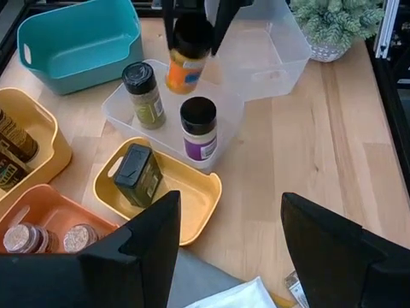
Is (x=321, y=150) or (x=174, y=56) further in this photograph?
(x=321, y=150)

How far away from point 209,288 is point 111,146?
0.263 m

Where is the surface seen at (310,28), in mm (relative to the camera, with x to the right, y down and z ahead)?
(171, -204, 454)

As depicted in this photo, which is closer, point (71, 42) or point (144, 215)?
point (144, 215)

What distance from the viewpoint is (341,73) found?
0.512 m

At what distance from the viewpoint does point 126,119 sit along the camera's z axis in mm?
471

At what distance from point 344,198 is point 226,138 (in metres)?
0.189

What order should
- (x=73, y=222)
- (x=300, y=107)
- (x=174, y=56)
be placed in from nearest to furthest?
(x=174, y=56), (x=73, y=222), (x=300, y=107)

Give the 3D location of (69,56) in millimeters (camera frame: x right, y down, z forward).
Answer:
(-275, -198, 553)

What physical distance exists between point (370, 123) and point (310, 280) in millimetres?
453

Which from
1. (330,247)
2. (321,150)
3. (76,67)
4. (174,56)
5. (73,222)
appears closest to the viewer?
(330,247)

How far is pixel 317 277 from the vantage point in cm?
7.8

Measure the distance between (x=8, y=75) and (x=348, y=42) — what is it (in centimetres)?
62.6

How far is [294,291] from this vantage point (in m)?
0.329

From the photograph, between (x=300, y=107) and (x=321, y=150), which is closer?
(x=321, y=150)

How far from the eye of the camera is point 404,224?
376mm

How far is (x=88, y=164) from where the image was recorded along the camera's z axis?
0.433 meters

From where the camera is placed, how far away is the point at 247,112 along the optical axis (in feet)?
1.554

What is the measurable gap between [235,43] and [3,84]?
0.461 metres

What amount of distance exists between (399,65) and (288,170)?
45.7 centimetres

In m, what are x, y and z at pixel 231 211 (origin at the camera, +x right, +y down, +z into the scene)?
(0.037, 0.081, 0.391)

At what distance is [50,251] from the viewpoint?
354 millimetres

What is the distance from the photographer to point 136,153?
1.129 ft
